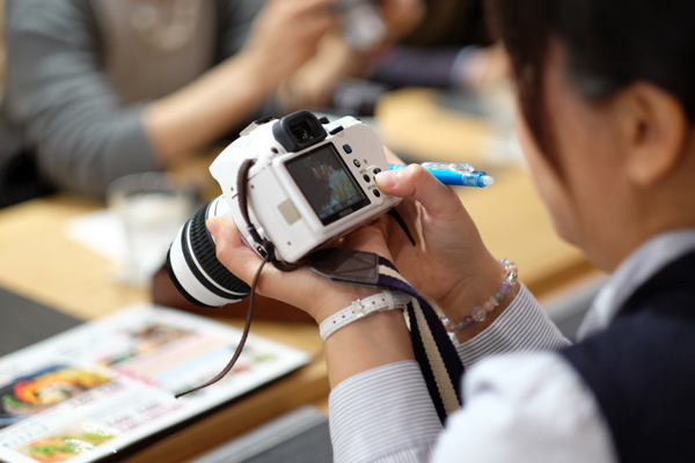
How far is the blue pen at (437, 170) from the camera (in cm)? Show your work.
Edges: (389, 169), (491, 176)
Real size across the view ≈ 6.2 cm
Size in the image = √((491 - 389)² + (176 - 169)²) = 102 px
Focal length ≈ 1700 px
Depth = focal length × real size / size in the image = 1700 × 6.2 / 102 = 103.3 cm
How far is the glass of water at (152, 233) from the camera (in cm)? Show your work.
Edges: (146, 172), (146, 286)
Real size across the view ≈ 8.7 cm
Size in the image = 286 - 172 = 114 px
Depth = focal length × real size / size in the image = 1700 × 8.7 / 114 = 129.7 cm
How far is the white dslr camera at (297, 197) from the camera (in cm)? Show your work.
Edges: (166, 263), (377, 136)
Real size across the view ≈ 14.6 cm
Size in the image = √((377 - 166)² + (263 - 136)²) = 246 px
Depth = focal length × real size / size in the image = 1700 × 14.6 / 246 = 100.9 cm
